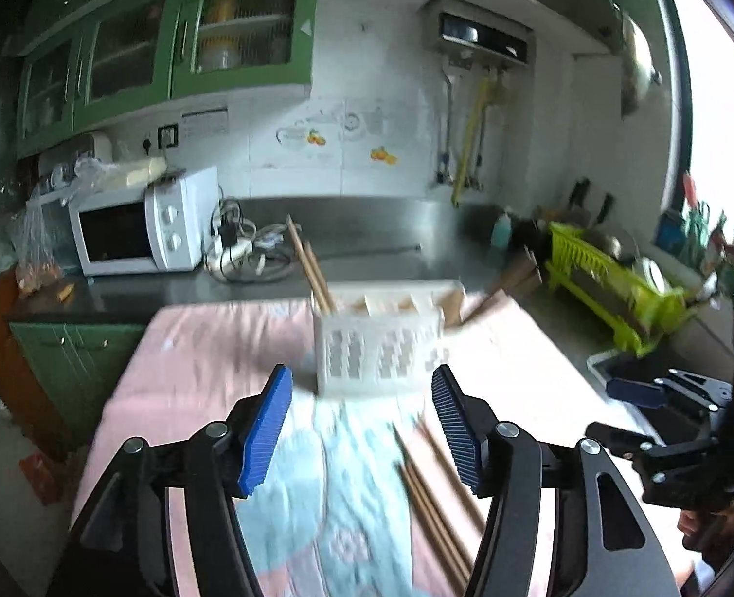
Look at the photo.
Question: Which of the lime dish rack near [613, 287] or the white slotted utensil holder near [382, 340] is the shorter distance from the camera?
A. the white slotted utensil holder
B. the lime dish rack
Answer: A. the white slotted utensil holder

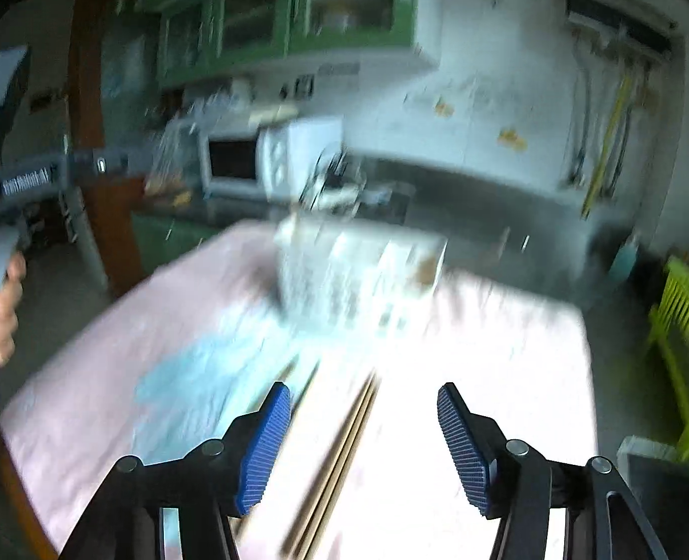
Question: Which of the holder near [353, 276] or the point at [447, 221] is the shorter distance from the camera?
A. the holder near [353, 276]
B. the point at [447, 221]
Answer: A. the holder near [353, 276]

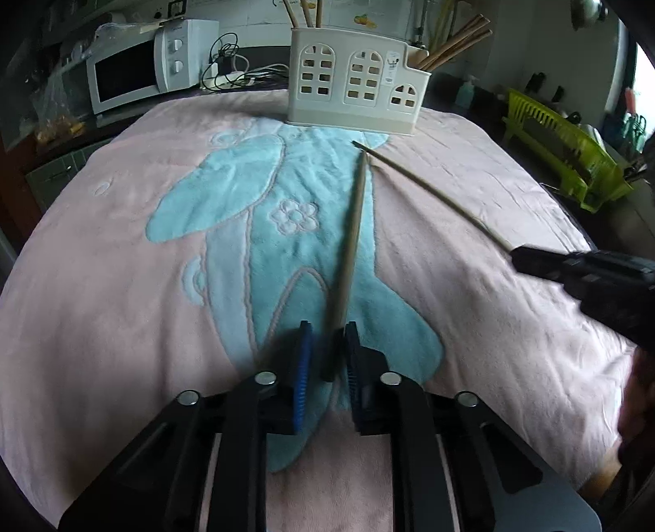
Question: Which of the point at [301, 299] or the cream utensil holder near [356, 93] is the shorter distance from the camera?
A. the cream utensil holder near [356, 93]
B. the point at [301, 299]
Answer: B. the point at [301, 299]

